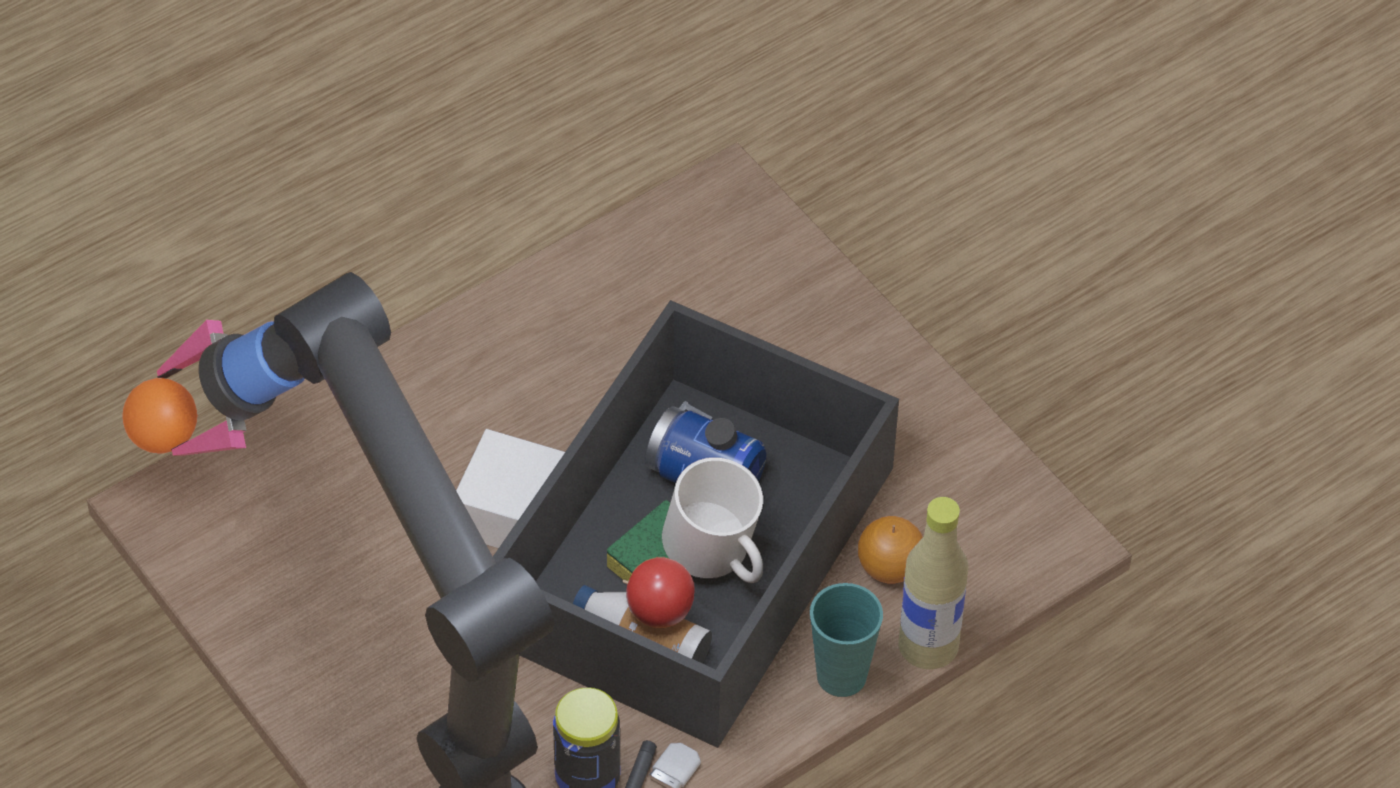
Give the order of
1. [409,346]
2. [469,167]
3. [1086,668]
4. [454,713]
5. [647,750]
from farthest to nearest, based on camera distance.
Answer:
1. [469,167]
2. [1086,668]
3. [409,346]
4. [647,750]
5. [454,713]

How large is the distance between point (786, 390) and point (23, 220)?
1.632m

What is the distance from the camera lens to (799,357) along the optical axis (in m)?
3.857

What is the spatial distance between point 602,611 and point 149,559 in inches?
18.35

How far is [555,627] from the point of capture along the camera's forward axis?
3.705 m

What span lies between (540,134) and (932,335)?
628 mm

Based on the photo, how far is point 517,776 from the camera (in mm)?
3700

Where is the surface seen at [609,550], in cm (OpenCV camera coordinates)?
(-9.0, 15.6, 381.8)

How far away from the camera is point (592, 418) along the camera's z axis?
12.493 feet

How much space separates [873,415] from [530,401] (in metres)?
0.368

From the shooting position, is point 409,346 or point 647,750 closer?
point 647,750

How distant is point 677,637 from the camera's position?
3735mm

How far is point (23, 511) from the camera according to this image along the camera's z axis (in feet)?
16.019

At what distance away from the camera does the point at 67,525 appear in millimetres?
4871

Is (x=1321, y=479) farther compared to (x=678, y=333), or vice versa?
(x=1321, y=479)

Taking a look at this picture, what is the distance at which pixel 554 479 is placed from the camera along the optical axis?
148.15 inches

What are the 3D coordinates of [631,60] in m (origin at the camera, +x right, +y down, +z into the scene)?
(-0.095, -0.465, 5.352)
